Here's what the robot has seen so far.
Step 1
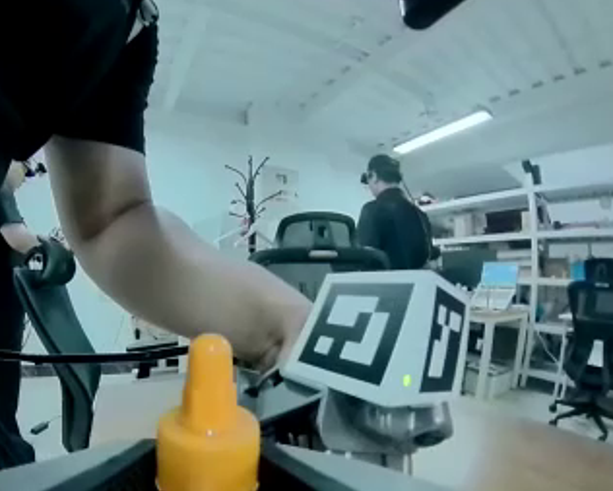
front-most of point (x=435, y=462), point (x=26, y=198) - point (x=435, y=462)
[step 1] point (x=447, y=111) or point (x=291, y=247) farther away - point (x=447, y=111)
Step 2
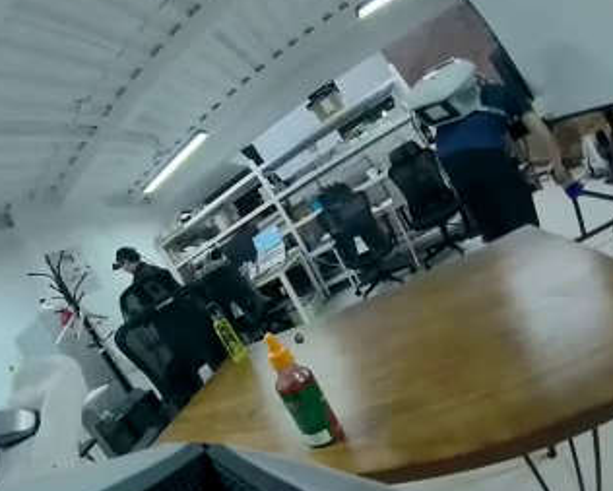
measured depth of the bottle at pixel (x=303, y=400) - 35 cm
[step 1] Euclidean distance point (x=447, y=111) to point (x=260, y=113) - 218 cm
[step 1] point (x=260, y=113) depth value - 339 cm
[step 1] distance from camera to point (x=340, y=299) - 16 cm
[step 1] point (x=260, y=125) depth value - 335 cm
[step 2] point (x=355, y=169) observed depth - 444 cm
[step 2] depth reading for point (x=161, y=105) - 297 cm
